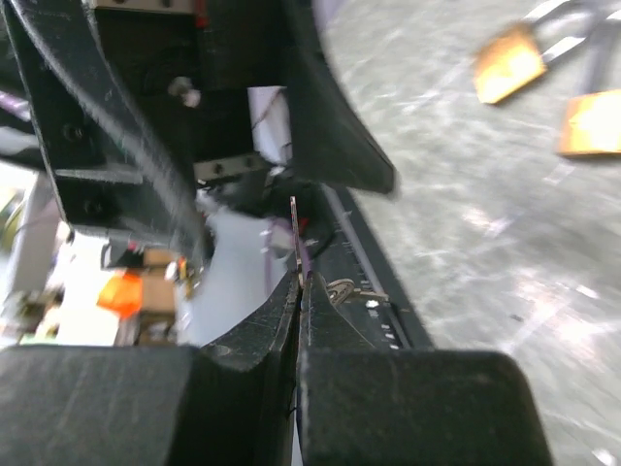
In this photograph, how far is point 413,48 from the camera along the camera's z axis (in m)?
0.476

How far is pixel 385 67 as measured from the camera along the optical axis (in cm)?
51.3

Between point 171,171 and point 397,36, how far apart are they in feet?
1.591

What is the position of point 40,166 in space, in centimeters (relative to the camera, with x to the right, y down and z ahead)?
(-34.3, -8.0, 46.6)

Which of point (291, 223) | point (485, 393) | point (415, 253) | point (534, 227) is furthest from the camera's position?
point (291, 223)

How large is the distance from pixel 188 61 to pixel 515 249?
284mm

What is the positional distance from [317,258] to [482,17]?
1.135 ft

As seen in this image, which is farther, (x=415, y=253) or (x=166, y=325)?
(x=166, y=325)

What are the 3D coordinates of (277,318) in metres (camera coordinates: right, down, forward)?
(-0.010, 0.022, 0.094)

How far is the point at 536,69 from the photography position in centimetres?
32.4

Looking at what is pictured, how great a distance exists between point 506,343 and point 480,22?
0.326 metres

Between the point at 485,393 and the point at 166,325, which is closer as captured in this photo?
the point at 485,393

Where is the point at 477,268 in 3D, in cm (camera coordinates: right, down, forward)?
(14.5, 3.4, 34.4)

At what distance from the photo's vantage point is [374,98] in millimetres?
518

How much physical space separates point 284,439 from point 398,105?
1.515 feet

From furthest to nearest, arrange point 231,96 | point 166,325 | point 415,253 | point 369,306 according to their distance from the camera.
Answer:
point 166,325 → point 369,306 → point 415,253 → point 231,96

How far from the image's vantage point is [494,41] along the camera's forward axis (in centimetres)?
36.3

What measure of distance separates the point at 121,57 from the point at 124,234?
8.0 cm

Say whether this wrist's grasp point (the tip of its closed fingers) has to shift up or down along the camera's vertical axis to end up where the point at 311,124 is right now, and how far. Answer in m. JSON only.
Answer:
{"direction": "up", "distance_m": 0.073}

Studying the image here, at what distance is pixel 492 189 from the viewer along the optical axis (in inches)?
13.74

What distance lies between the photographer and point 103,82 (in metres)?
0.125

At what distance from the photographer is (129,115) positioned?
0.401ft

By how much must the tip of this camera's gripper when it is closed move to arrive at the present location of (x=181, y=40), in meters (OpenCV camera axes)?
(-0.059, -0.109, 0.030)

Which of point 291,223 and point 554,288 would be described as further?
point 291,223

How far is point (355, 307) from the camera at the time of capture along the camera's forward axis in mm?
458

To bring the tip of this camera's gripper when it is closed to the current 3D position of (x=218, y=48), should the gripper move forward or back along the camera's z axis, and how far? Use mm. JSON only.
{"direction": "forward", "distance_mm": 32}

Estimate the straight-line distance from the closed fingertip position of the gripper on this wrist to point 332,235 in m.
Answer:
0.375
